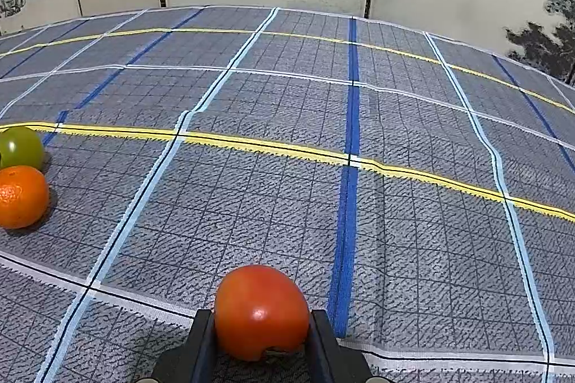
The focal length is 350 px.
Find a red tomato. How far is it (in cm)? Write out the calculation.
Pixel: (260, 307)
Edge pixels: (214, 320), (305, 302)
Span in pixels = √((305 - 214)² + (320 - 302)²) = 93 px
True span ≈ 3.0 cm
Depth = focal length × true span / span in pixels = 350 × 3.0 / 93 = 11.3 cm
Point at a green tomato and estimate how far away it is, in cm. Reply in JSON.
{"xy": [18, 146], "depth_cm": 16.5}
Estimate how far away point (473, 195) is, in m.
0.17
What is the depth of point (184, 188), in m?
0.18
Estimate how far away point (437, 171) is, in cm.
18.7
